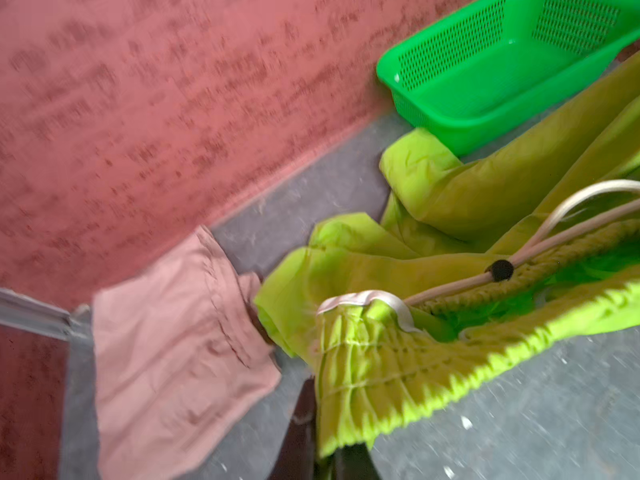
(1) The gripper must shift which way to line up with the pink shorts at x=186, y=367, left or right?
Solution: That's left.
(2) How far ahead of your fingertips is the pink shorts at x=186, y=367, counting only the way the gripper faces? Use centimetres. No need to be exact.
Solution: Approx. 19 cm.
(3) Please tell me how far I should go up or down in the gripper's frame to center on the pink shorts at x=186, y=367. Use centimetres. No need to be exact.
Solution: Move 22 cm down.
